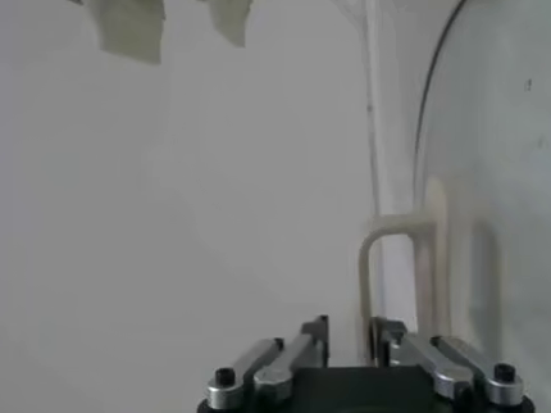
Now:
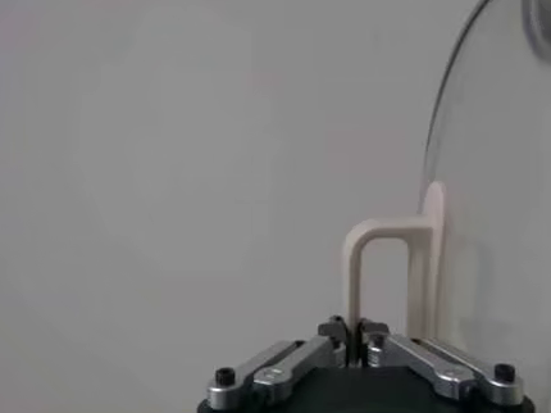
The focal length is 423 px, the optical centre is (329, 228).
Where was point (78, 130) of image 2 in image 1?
out of view
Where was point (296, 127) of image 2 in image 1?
[68, 133]
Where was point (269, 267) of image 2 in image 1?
[90, 272]
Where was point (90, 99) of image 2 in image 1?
out of view
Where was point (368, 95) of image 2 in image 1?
[124, 86]
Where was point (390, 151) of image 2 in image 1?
[163, 135]
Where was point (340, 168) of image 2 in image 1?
[122, 162]
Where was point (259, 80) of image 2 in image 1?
[18, 96]
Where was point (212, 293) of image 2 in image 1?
[44, 311]
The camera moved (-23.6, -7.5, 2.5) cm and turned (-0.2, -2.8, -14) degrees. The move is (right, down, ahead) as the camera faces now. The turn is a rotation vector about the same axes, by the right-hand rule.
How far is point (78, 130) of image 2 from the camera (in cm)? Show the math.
Match in image 1: out of view, so can't triangulate
Estimated depth ≈ 56.7 cm
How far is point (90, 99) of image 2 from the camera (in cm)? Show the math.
Match in image 1: out of view, so can't triangulate
Estimated depth ≈ 55.6 cm
